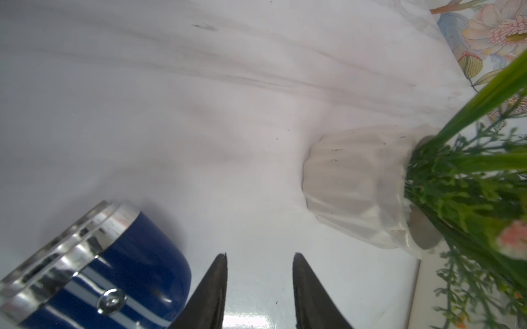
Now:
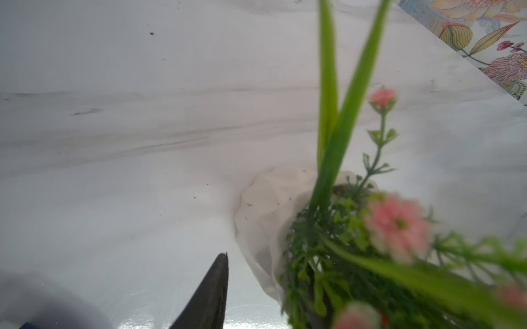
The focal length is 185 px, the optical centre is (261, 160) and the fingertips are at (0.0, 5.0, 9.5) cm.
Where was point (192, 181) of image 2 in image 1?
[276, 124]
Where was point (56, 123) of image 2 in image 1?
[179, 29]
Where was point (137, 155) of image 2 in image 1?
[238, 83]
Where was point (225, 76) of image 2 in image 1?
[313, 36]
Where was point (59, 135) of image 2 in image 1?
[179, 41]
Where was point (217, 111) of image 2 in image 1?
[303, 66]
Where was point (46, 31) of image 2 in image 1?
out of view
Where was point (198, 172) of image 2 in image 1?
[282, 117]
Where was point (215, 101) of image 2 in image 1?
[303, 56]
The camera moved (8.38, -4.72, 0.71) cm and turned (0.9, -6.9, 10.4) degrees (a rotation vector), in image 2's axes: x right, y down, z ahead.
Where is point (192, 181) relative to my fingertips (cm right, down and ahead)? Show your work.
In image 1: (276, 124)
Lens distortion: small
Without the rotation = (276, 124) rotated by (-0.9, 6.9, -10.4) degrees = (292, 122)
Disparity in x = 292 - 192 = 100 px
Pixels from centre = 292 - 261 = 31 px
Depth = (focal length × move right - pixels from centre × move ahead) / disparity = (185 × 8.38 - 31 × 0.71) / 100 = (1550.3 - 22.01) / 100 = 1528.29 / 100 = 15.3 cm
Right of the camera = (x - centre x) × depth / focal length = (192 - 261) × 15.3 / 185 = -5.7 cm
Down from the camera = (y - centre y) × depth / focal length = (181 - 160) × 15.3 / 185 = 1.7 cm
Offset = (right, down, depth) - fingertips = (-5.7, 1.7, 15.3) - (0.0, 5.0, 9.5) = (-5.7, -3.3, 5.8) cm
Would the fingertips close on that exact spot? no
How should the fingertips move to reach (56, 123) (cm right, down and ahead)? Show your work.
In image 1: (179, 29)
Lens distortion: small
Without the rotation = (179, 29) rotated by (-0.9, 6.9, -10.4) degrees = (185, 54)
Disparity in x = 185 - 56 = 129 px
Pixels from centre = 185 - 261 = -76 px
Depth = (focal length × move right - pixels from centre × move ahead) / disparity = (185 × 8.38 - (-76) × 0.71) / 129 = (1550.3 - (-53.96)) / 129 = 1604.26 / 129 = 12.4 cm
Right of the camera ≈ -13.8 cm
Down from the camera ≈ -2.3 cm
Offset = (right, down, depth) - fingertips = (-13.8, -2.3, 12.4) - (0.0, 5.0, 9.5) = (-13.8, -7.3, 2.9) cm
Would the fingertips close on that exact spot? no
